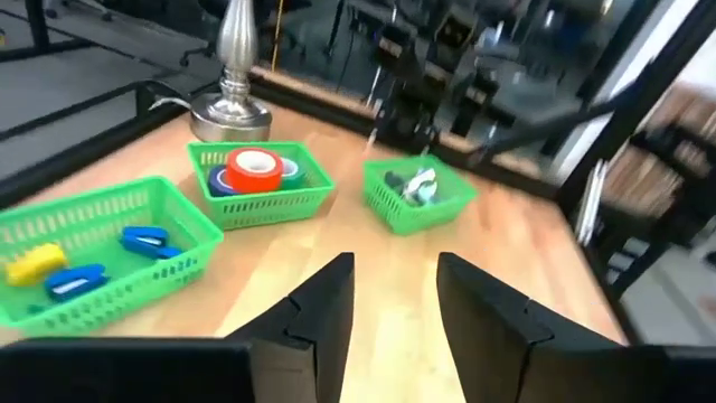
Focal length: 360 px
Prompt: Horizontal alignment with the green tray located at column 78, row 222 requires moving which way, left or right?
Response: left

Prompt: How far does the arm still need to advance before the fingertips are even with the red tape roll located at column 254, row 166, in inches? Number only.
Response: 11.8

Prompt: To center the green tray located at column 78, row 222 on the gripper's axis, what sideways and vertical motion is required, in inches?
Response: left: 10.6 and down: 2.8

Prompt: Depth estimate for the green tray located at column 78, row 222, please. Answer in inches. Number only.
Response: 12.8

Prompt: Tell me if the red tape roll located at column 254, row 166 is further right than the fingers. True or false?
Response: False

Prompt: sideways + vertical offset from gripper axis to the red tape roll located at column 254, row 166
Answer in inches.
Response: left: 5.1 and down: 1.6

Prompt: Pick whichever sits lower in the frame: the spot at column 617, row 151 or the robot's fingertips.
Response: The robot's fingertips

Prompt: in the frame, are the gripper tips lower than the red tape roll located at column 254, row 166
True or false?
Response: True

